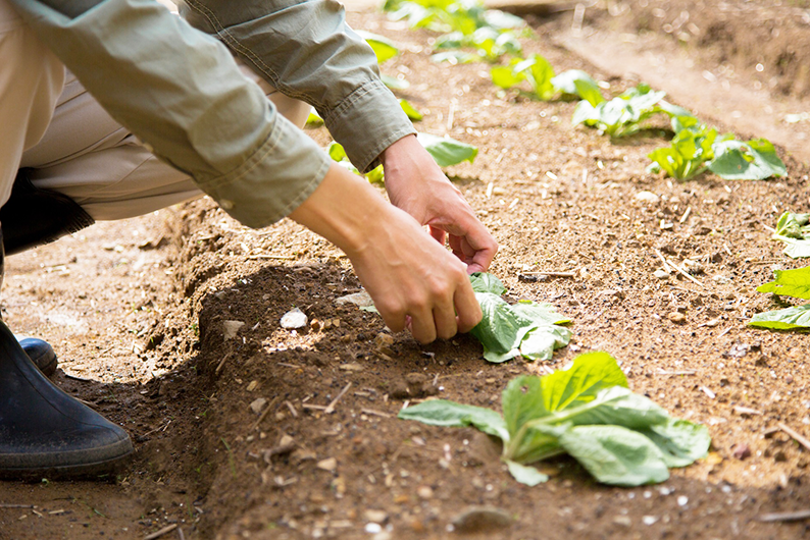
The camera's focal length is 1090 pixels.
Q: I'd like the distance from the camera to the spot at pixel (66, 360).
A: The spot at pixel (66, 360) sits 1.419 metres from the camera.
Q: camera to the cluster of leaves @ (579, 426) distance pls
A: The scene depth at the cluster of leaves @ (579, 426) is 0.993 metres.
Q: For this image, determine the depth of the spot at pixel (238, 113).
A: The spot at pixel (238, 113) sits 0.980 metres from the camera.
Q: Depth of the spot at pixel (713, 459) from the viewer?
A: The camera sees the spot at pixel (713, 459) at a depth of 1.004 metres.
Q: What's the distance from my viewpoint to the spot at pixel (189, 61)?
A: Seen from the camera, the spot at pixel (189, 61) lies at a depth of 0.963 metres.
Q: Compute the norm of the vector from the cluster of leaves @ (579, 426) to the spot at pixel (238, 113).
A: The vector from the cluster of leaves @ (579, 426) to the spot at pixel (238, 113) has a length of 0.420 metres.
Q: Estimate how far the spot at pixel (66, 360) lies from the spot at pixel (713, 459) in the physical scene.
A: A straight line from the spot at pixel (713, 459) to the spot at pixel (66, 360) would be 0.838 metres long.
